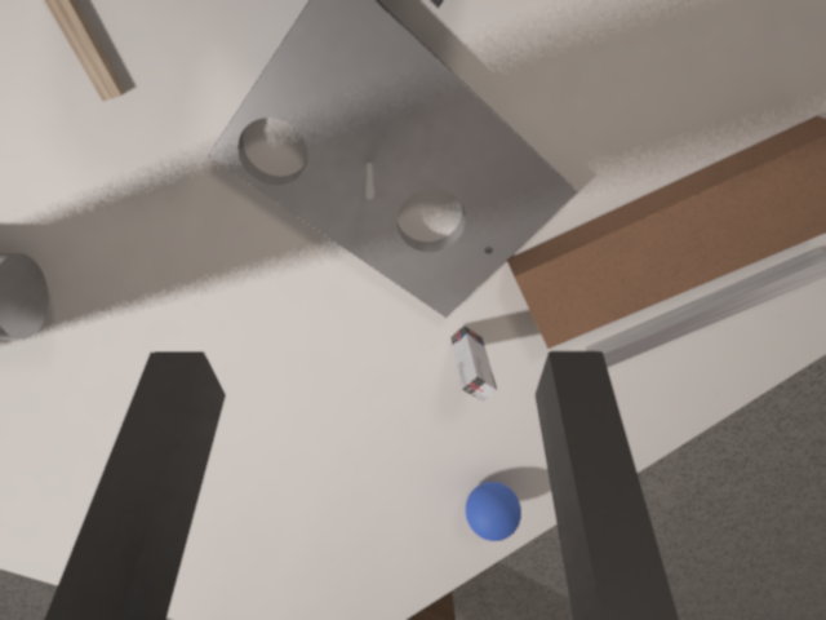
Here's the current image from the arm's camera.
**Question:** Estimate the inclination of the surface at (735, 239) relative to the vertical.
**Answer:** 90°

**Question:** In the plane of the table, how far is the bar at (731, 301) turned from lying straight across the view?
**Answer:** 28°

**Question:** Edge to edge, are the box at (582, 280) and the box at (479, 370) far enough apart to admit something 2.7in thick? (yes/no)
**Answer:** no

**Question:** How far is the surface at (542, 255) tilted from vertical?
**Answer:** 0°

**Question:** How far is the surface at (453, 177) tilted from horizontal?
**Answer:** 0°

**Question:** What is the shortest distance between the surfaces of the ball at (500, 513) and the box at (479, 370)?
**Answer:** 6.5in

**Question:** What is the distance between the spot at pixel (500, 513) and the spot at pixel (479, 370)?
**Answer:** 7.7in

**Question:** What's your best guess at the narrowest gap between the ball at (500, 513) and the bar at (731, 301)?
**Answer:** 6.3in

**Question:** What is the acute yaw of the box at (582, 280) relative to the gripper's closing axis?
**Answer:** 27°

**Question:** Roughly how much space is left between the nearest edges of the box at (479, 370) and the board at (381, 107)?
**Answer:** 1.0in

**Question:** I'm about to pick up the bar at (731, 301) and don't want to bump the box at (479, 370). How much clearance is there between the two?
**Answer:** 3.7in

